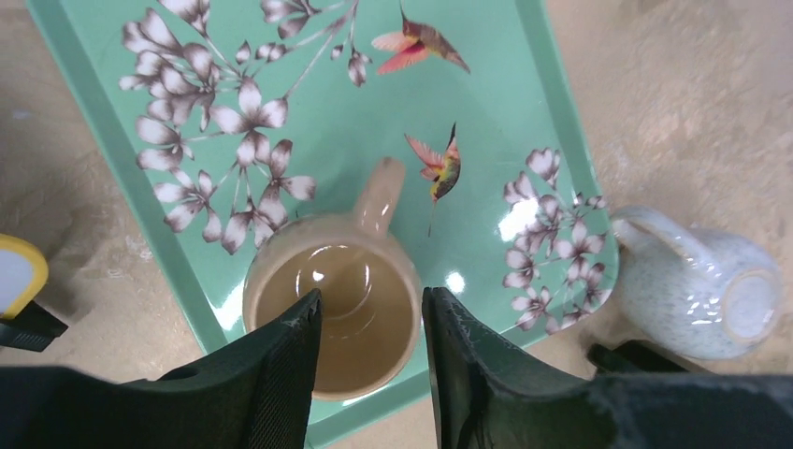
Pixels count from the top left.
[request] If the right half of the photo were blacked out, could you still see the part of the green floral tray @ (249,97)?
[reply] Yes.
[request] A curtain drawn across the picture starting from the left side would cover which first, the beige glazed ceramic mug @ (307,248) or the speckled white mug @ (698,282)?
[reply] The beige glazed ceramic mug.
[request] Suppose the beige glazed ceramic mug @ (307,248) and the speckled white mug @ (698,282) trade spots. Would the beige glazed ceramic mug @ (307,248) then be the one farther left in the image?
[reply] No.
